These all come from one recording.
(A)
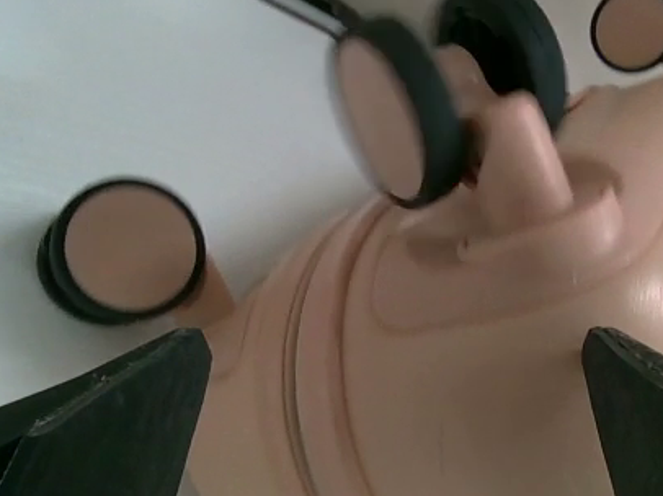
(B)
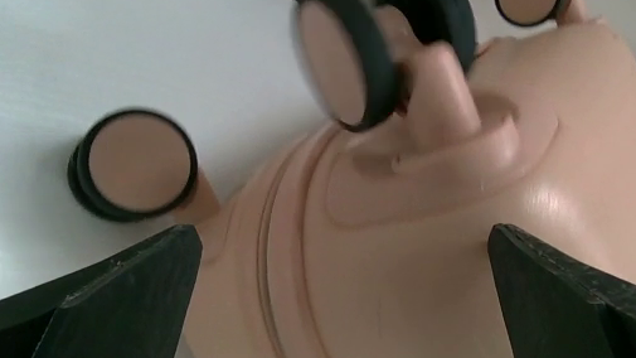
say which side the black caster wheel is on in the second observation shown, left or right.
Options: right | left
left
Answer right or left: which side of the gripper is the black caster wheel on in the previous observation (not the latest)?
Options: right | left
left
